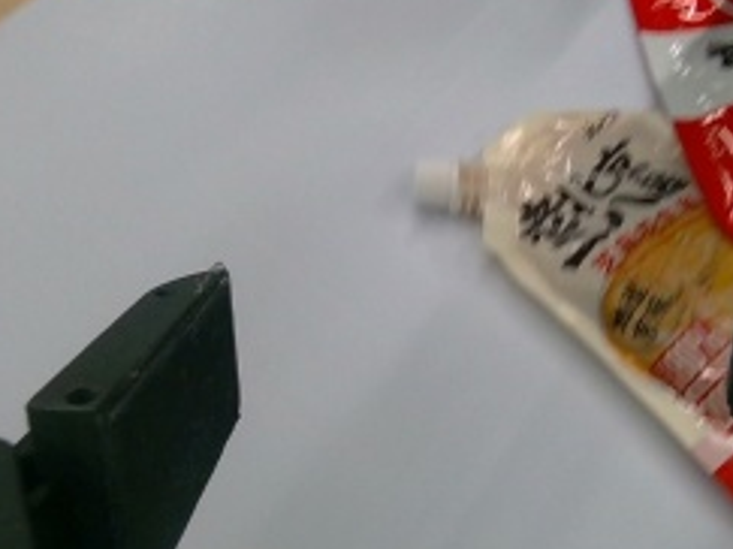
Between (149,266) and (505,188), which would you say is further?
(149,266)

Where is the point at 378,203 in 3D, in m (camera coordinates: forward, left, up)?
(0.261, -0.005, 0.028)

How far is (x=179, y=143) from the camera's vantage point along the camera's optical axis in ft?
0.98

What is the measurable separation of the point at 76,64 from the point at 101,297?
14.6cm

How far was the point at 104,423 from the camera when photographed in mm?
66

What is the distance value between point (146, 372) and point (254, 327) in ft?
0.56

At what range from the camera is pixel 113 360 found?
0.07 m

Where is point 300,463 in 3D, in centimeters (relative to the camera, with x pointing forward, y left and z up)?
(21.4, 2.1, -6.1)

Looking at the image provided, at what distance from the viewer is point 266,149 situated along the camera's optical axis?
0.944 feet

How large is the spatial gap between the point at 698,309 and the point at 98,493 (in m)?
0.18

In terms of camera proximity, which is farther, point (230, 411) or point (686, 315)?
point (686, 315)

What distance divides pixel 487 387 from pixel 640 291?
5.8 centimetres

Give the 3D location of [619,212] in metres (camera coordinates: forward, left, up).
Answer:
(0.225, -0.090, 0.022)

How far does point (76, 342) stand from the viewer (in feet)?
0.83

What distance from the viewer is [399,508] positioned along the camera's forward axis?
0.659 feet

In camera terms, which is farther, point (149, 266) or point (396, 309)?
point (149, 266)

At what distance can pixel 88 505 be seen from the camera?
2.69 inches

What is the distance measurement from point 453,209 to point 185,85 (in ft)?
0.51

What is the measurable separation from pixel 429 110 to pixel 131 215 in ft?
0.44

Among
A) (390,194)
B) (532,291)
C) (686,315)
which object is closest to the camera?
(686,315)

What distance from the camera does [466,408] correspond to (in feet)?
0.70

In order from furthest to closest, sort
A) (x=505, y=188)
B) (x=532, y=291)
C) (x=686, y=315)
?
(x=505, y=188) > (x=532, y=291) > (x=686, y=315)

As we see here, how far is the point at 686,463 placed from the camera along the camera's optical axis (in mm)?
189
